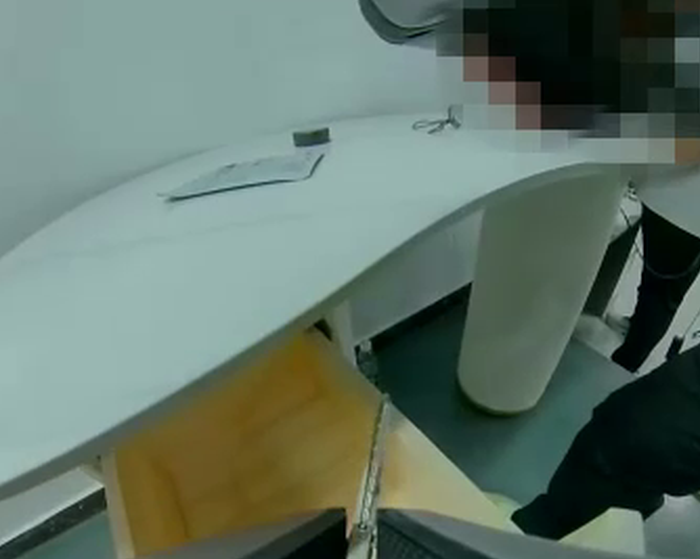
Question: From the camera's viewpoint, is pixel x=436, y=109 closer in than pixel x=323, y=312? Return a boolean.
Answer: False

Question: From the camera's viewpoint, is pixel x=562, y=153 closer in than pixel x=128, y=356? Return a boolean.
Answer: False

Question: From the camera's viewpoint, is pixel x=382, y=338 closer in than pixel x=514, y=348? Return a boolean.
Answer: False

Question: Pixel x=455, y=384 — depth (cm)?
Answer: Approximately 97.4 centimeters

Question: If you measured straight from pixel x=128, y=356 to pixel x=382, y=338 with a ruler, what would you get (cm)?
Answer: Approximately 108.0 centimeters

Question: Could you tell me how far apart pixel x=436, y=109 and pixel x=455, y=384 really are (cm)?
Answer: Approximately 83.4 centimeters

